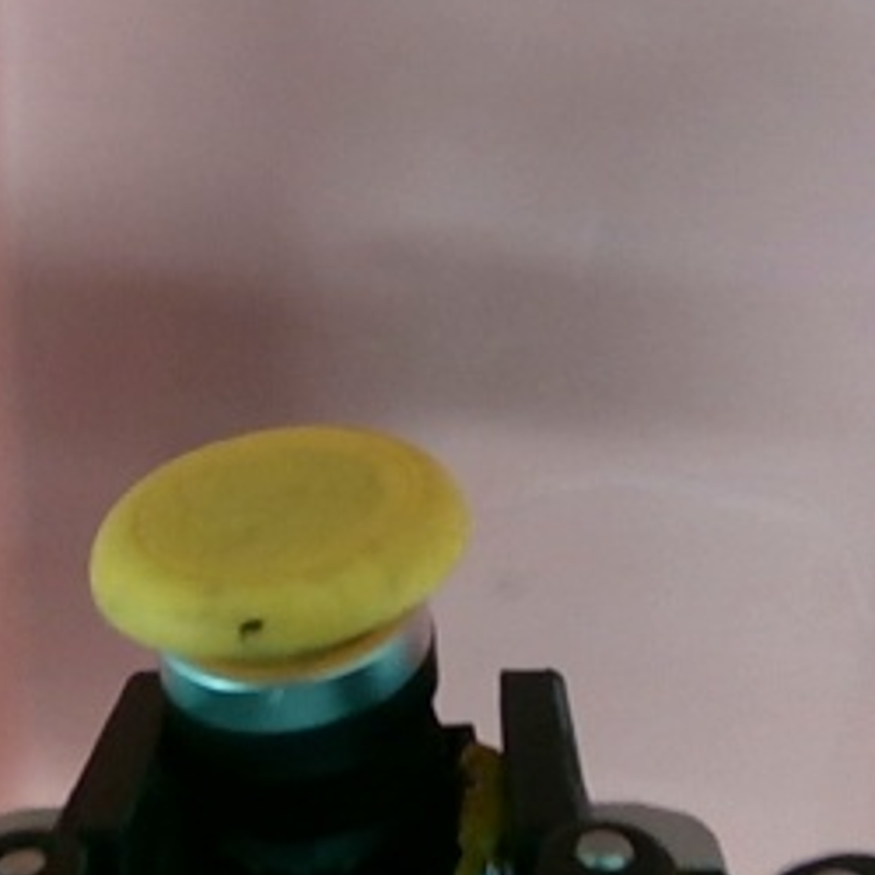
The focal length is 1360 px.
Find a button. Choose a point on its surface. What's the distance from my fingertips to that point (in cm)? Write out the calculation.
Where the fingertips would meet: pixel (346, 740), depth ≈ 16.4 cm
Button: pixel (285, 586), depth ≈ 13.2 cm
Ahead = object depth - fingertip depth = 13.2 - 16.4 = -3.2 cm
Right of the fingertips ≈ -0.4 cm
Down from the fingertips ≈ -2.7 cm
Total distance = √(ahead² + right² + down²) = √((-3.2)² + (-0.4)² + (-2.7)²) = 4.2 cm
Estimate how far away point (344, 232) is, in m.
0.269
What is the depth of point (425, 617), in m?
0.142
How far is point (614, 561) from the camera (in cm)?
28.7
